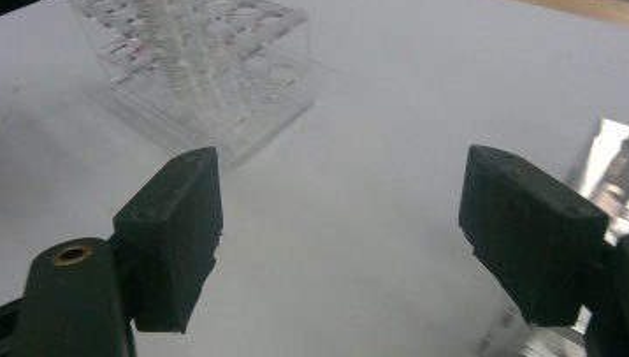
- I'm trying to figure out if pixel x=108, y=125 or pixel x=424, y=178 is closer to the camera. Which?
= pixel x=424, y=178
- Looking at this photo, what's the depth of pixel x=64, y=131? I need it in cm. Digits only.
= 28.5
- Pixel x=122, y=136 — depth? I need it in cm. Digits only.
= 27.8
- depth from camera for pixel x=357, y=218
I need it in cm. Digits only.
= 22.1
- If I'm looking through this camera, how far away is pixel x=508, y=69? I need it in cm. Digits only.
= 30.7
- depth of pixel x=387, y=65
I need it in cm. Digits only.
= 31.9
